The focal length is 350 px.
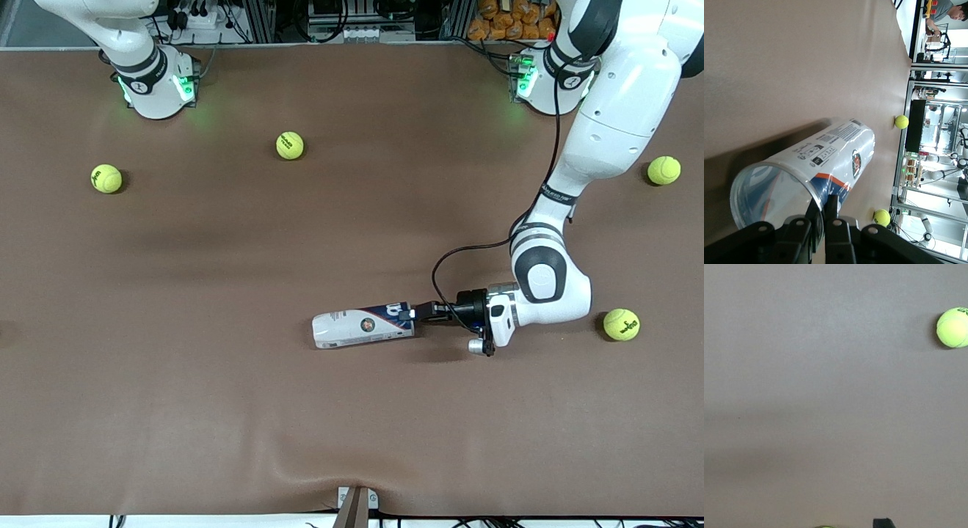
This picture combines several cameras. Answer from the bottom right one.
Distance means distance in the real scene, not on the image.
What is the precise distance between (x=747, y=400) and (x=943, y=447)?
372 millimetres

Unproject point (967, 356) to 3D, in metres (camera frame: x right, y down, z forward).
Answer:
(0.232, -0.070, 0.658)

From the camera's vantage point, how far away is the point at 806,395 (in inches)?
25.22

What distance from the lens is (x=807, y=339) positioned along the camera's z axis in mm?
628

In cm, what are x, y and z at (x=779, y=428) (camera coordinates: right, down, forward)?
(-10.7, 6.0, 64.3)

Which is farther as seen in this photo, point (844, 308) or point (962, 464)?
point (962, 464)

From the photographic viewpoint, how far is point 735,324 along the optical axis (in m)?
0.614

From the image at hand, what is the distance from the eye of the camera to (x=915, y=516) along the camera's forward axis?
0.687m

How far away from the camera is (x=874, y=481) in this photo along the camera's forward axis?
671 millimetres

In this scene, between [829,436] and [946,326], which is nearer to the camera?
[946,326]

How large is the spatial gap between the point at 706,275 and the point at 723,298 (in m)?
0.050

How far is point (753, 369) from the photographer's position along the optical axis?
62.7cm

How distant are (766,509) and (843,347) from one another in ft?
1.107

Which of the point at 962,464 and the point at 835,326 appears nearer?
the point at 835,326

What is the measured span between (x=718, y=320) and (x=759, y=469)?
11.21 inches

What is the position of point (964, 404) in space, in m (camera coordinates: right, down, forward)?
(0.231, 0.015, 0.668)

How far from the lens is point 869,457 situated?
0.665 metres

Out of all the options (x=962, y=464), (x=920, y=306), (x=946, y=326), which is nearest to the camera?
(x=946, y=326)

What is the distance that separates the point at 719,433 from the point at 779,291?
0.280 m

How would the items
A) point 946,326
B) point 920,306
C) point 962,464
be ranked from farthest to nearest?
point 962,464
point 920,306
point 946,326

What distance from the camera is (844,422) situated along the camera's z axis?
0.653 metres

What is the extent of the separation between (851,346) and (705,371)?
0.269m

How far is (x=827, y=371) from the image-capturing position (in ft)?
2.096
